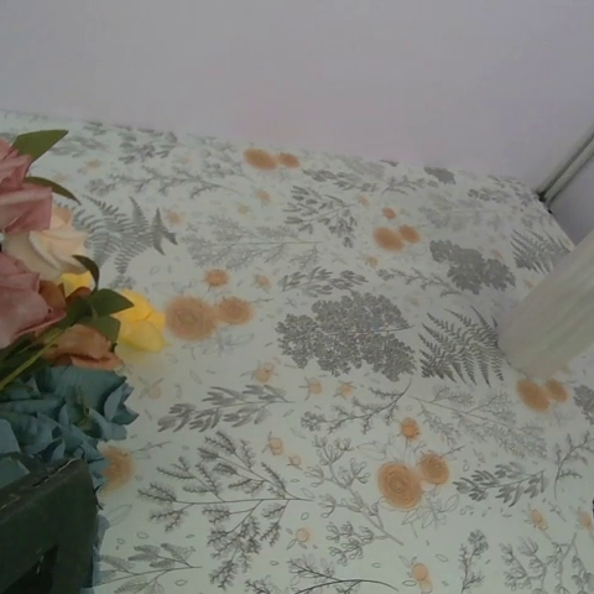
Teleop check: in the wrist view, should I jog up or down to line up with the green leaf at column 34, row 142, and how far, in mm?
30 mm up

what's the forward distance to the green leaf at column 34, row 142 from the fingertips along the approach axis
[mm]
approx. 191 mm

gripper to the green leaf at column 34, row 142: go left or go right?
left

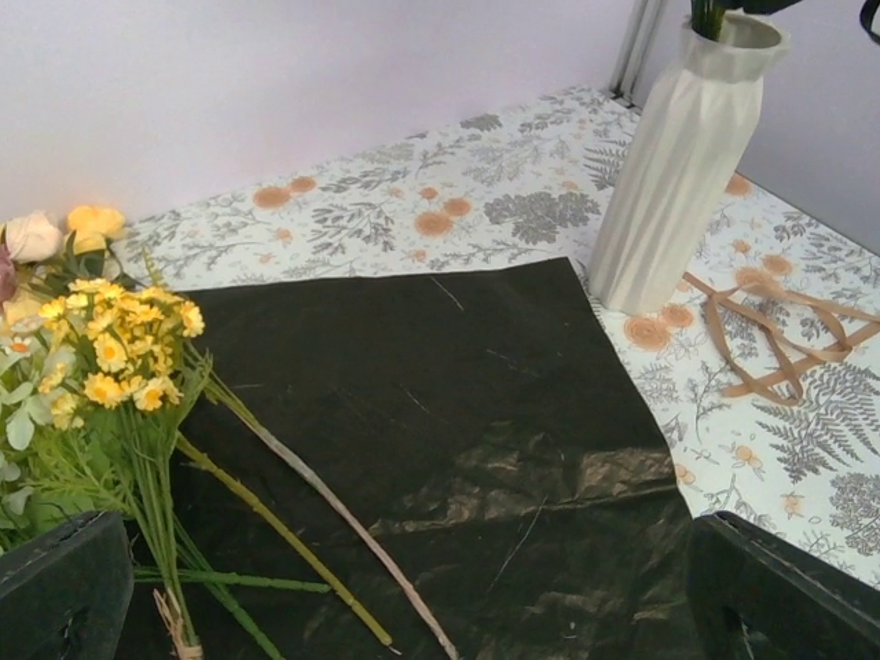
Teleop check: in the wrist view, should I jog up or down to line up with the vase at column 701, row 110, and how far, in mm?
36 mm up

what's the forward distance to the black sheet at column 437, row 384 from the fingertips along the approach axis
[mm]
approx. 348 mm

gripper to the vase: go left or go right?
right

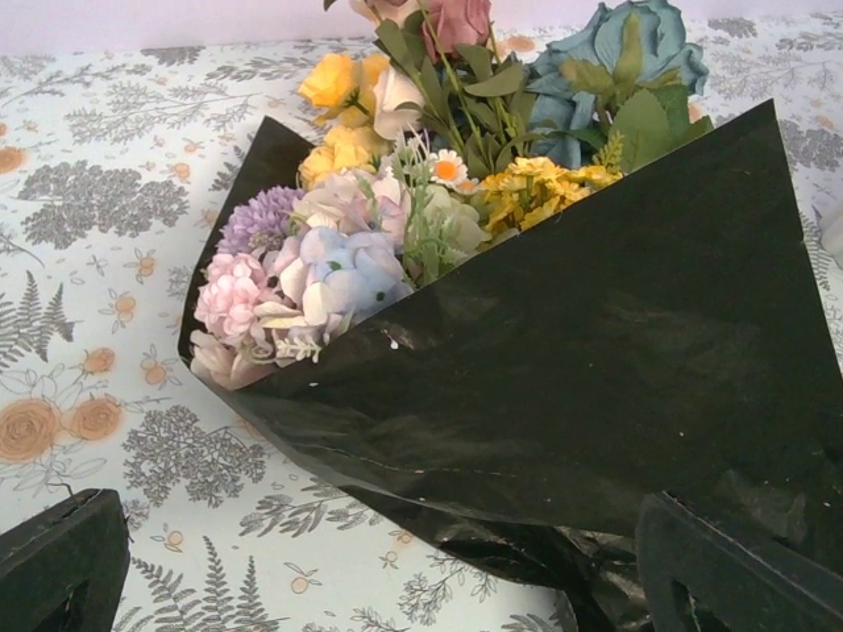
Teleop check: in the wrist view, should I jog up or down to line up with the green leaf at column 497, row 86, and how far, in mm?
53 mm up

what's the forward distance to the green leaf at column 497, row 86 from the fingertips along the approach axis
[mm]
approx. 278 mm

gripper to the green leaf at column 497, row 86: go left or go right?
right

